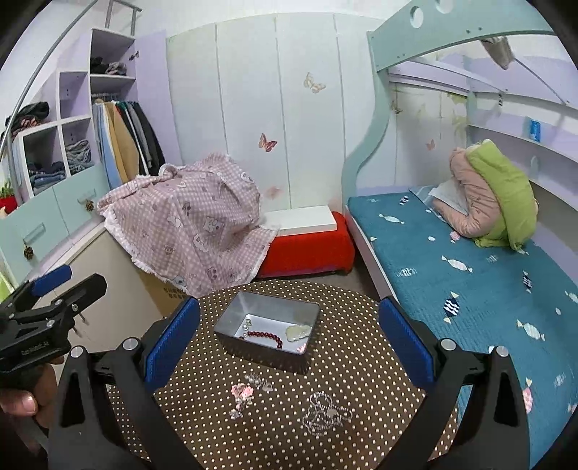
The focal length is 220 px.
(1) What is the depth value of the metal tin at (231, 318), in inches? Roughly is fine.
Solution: 14 in
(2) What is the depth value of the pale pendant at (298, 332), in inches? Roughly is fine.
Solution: 14 in
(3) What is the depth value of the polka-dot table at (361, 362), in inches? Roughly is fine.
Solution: 11 in
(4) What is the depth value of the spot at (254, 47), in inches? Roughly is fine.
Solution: 41 in
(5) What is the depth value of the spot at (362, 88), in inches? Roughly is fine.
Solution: 47 in
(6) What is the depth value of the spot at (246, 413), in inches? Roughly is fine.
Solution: 9 in
